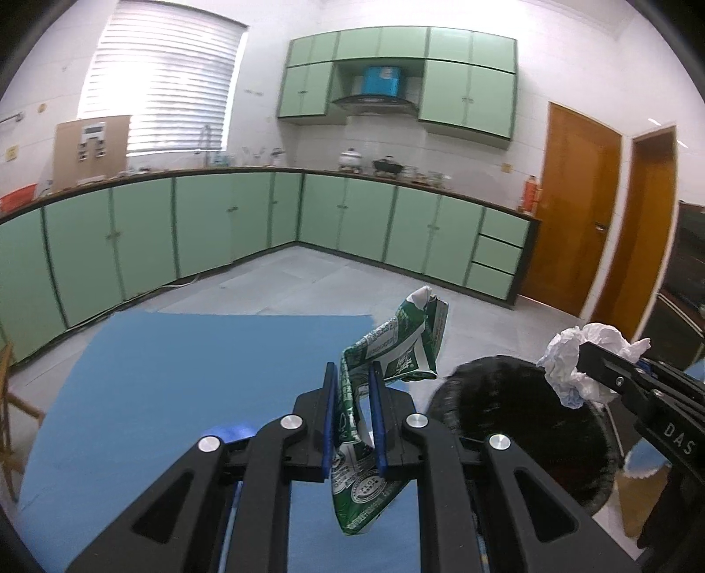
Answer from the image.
> In this image, is the surface at x=572, y=243 over 3.3 m away from the camera? (Y/N)
N
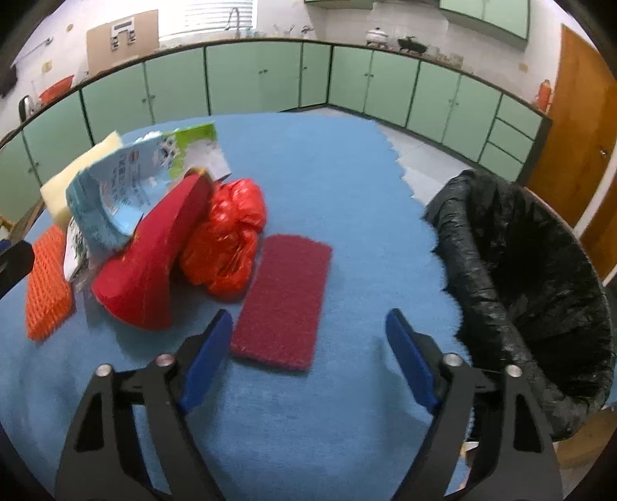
> In this image, is the surface at x=329, y=125 over 0.2 m away from the camera? (Y/N)
Y
